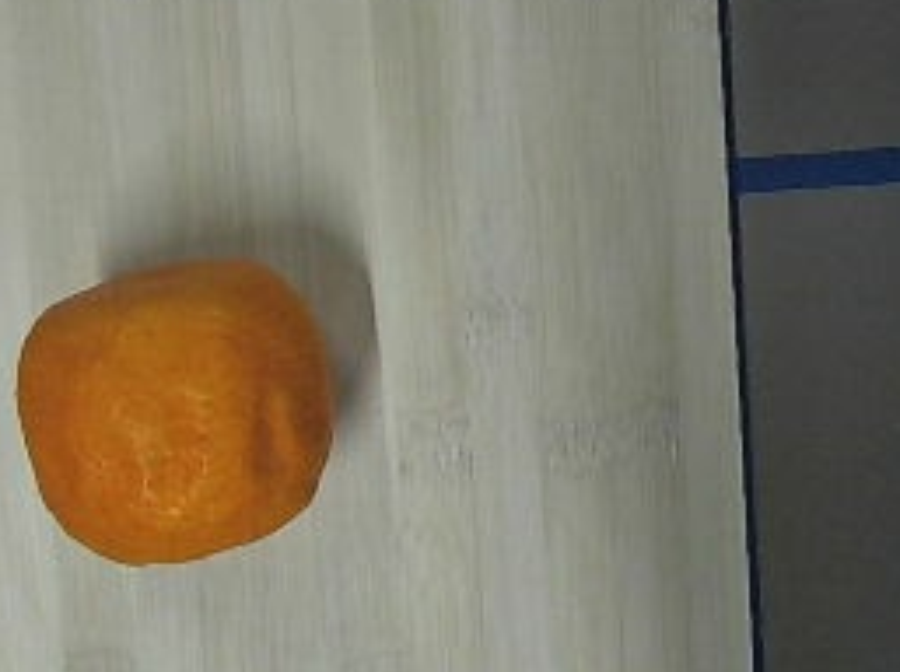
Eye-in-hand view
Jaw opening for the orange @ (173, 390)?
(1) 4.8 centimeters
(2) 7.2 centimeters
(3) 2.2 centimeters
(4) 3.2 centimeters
2
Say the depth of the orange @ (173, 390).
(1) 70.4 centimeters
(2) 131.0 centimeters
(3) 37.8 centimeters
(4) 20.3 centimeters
3
